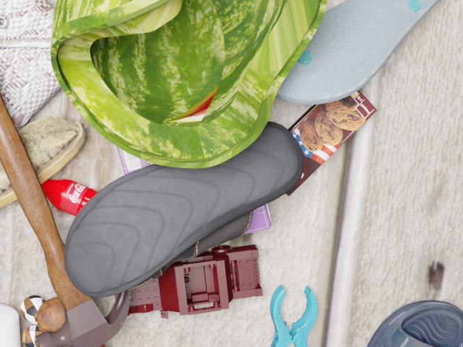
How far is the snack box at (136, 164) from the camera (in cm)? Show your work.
Opposite edges: (121, 166), (271, 225)
Actual size across the view ≈ 17.9 cm
Size in the image = √((271 − 121)² + (225 − 166)²) = 161 px
Focal length ≈ 660 px
Depth = focal length × actual size / size in the image = 660 × 17.9 / 161 = 73.4 cm
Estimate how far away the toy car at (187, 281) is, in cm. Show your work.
Opposite edges: (129, 312), (258, 263)
Actual size across the view ≈ 15.7 cm
Size in the image = √((258 − 129)² + (312 − 263)²) = 138 px
Depth = focal length × actual size / size in the image = 660 × 15.7 / 138 = 75.1 cm
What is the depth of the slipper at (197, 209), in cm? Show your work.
Opposite edges: (65, 268), (301, 151)
Actual size across the view ≈ 27.1 cm
Size in the image = √((301 − 65)² + (268 − 151)²) = 263 px
Depth = focal length × actual size / size in the image = 660 × 27.1 / 263 = 68.0 cm
